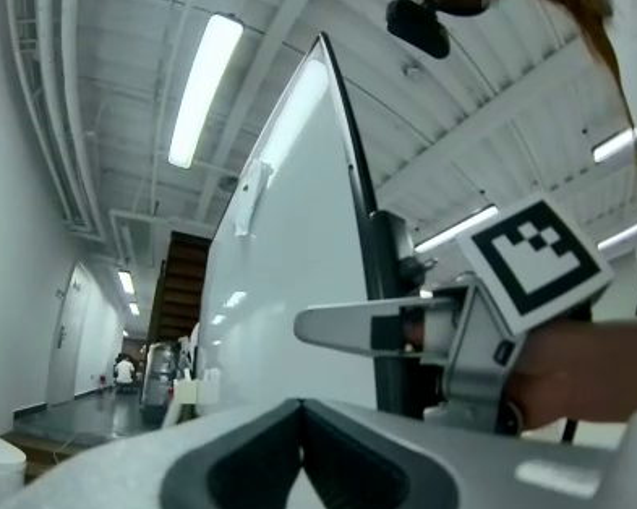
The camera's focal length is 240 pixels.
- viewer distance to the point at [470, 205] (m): 2.79
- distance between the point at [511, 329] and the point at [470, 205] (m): 3.30
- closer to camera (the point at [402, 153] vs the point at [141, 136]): point at [141, 136]
